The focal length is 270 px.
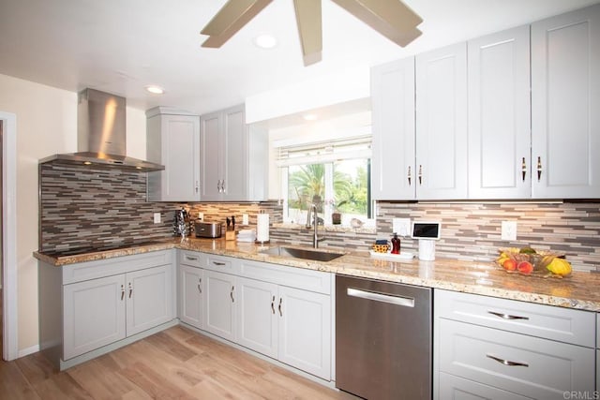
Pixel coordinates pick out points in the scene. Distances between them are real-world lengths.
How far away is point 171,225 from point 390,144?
2.95 m

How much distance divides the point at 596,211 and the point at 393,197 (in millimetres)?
1180

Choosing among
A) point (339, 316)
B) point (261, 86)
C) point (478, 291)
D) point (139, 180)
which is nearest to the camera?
point (478, 291)

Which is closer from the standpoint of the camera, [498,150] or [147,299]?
[498,150]

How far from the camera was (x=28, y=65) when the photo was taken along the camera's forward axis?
83.3 inches

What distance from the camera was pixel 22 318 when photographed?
2391mm

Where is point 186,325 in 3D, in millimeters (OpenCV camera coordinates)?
(-1207, 1331, 2887)

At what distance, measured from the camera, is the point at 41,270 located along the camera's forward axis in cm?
243

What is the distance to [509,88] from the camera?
162 cm

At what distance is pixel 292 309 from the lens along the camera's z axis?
210cm

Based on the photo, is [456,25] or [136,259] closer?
[456,25]

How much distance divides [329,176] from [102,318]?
8.03ft

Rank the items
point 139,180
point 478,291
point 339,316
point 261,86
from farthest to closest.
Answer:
point 139,180 > point 261,86 > point 339,316 > point 478,291

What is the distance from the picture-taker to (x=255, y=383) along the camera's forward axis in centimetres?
203

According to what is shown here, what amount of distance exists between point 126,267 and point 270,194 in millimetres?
1561

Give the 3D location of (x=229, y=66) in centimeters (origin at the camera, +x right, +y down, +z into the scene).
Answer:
(-55, -104, 212)

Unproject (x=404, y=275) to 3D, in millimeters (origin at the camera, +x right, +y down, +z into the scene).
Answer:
(629, 457, 1639)

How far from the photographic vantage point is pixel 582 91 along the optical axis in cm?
145

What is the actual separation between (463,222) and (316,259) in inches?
48.9

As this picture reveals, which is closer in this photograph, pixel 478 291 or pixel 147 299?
pixel 478 291

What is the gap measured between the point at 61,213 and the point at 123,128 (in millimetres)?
1005

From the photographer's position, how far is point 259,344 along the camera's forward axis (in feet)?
7.52

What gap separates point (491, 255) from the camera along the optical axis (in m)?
1.94
